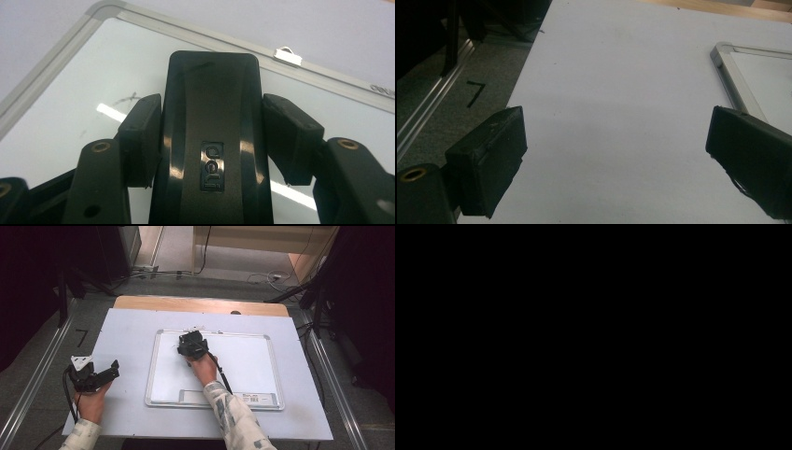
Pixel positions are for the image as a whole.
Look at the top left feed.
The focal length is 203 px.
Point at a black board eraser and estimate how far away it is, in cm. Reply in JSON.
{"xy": [211, 140], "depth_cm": 8.4}
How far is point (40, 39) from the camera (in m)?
0.165
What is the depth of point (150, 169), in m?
0.076
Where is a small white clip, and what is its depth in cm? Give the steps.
Location: (288, 54)
Endpoints: (274, 50), (301, 60)
Size in pixels = √((301 - 274)² + (60 - 50)²) = 29 px
Real size ≈ 2.0 cm
Distance = focal length · real size / size in pixels = 203 · 2.0 / 29 = 14.0 cm
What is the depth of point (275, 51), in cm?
14.7
